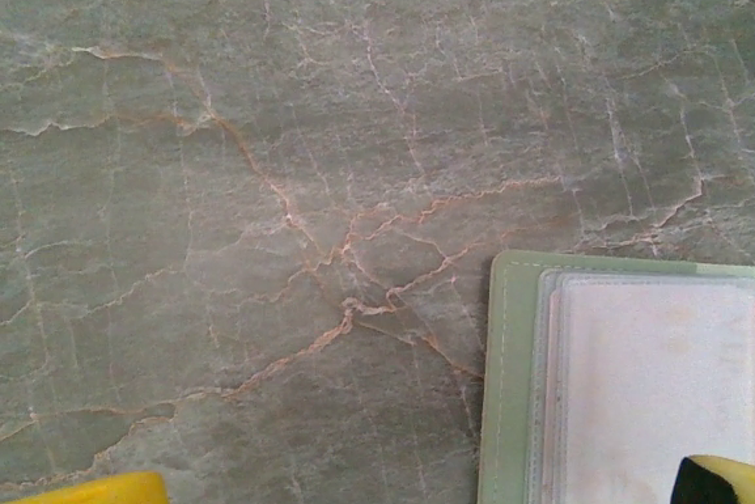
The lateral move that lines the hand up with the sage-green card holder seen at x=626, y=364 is 0.058 m to the right.
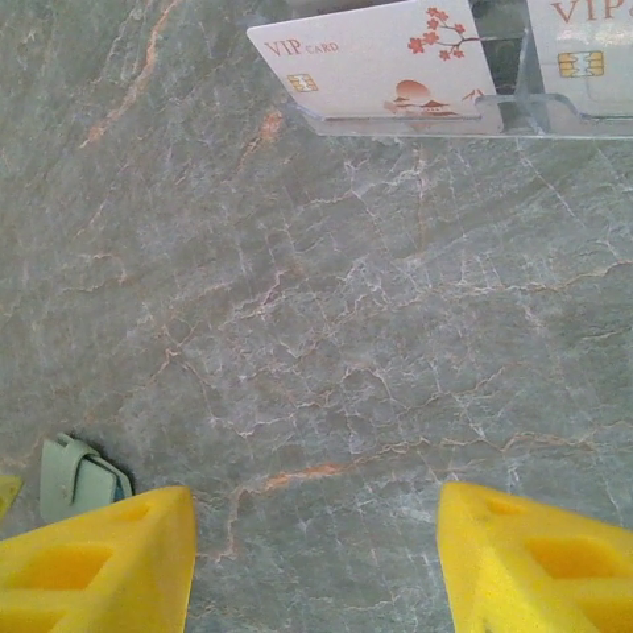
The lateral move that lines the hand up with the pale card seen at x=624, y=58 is 0.081 m to the right.
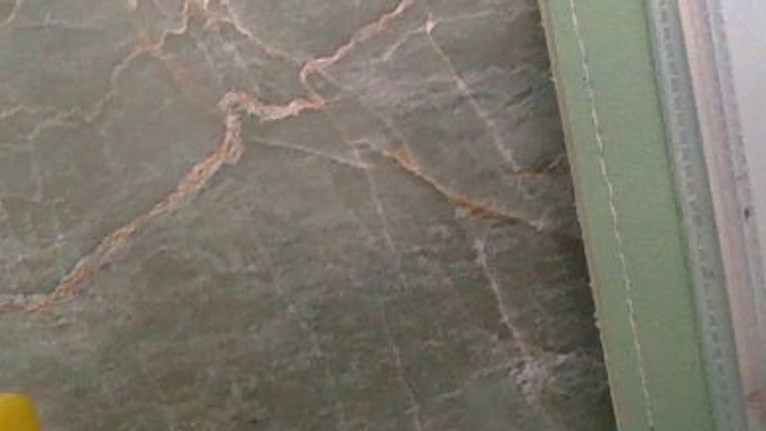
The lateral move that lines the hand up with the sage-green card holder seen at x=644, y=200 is 0.030 m to the right.
